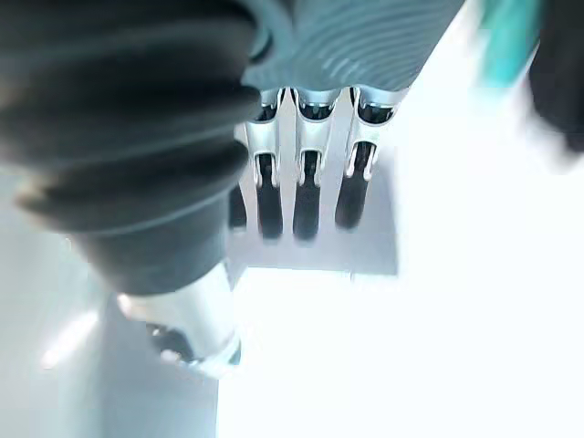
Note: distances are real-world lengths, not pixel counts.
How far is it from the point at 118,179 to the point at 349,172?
0.111 m

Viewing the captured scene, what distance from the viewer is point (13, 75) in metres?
0.041

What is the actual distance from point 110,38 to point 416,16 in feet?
0.209

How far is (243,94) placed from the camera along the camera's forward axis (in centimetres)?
5.9

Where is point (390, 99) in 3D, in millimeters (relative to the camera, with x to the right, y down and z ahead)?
(39, -48, 102)

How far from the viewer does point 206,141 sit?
6.0 centimetres

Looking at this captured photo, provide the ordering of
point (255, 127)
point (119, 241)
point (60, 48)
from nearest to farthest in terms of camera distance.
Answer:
point (60, 48)
point (119, 241)
point (255, 127)

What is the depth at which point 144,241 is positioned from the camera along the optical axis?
0.203ft

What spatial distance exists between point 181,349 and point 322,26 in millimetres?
97

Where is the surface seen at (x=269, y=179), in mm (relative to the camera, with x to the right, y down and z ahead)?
(-8, -27, 146)

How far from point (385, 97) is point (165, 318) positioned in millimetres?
105

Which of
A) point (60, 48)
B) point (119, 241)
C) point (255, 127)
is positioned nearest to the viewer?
point (60, 48)

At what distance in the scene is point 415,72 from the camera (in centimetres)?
8.2

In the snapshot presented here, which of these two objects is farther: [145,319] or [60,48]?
[145,319]

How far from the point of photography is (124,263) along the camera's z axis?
0.210 feet

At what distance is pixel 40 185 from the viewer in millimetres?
52

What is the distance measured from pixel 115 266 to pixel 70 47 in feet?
0.145

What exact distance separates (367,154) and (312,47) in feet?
0.246

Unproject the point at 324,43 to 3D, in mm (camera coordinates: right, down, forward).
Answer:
(9, -45, 66)

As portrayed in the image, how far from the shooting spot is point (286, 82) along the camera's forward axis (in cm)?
7.8

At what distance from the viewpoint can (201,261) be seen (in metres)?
0.072

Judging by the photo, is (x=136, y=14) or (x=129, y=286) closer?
(x=136, y=14)
